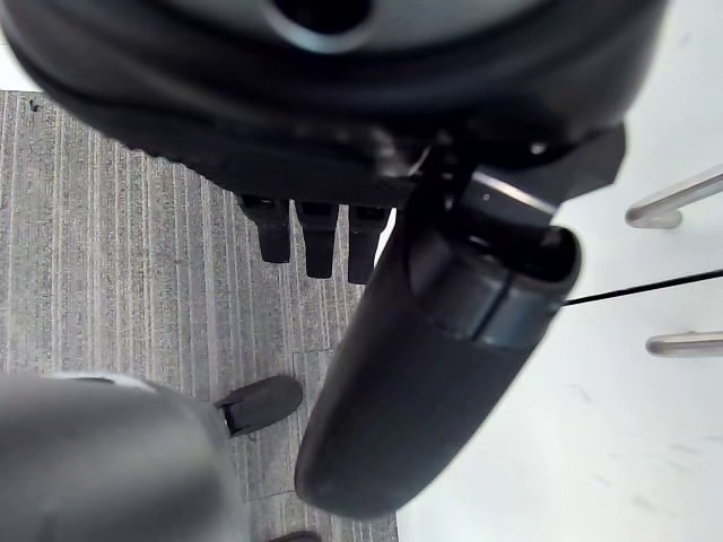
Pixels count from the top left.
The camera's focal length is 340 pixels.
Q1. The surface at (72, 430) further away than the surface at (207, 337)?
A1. No

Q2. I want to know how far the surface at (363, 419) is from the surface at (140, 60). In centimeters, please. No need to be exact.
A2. 7

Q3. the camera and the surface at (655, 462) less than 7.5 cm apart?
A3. No

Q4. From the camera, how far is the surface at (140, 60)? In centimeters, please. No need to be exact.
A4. 4

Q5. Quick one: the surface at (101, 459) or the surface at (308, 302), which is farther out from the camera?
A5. surface at (308, 302)

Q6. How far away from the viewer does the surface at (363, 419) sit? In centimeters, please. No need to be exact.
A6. 7

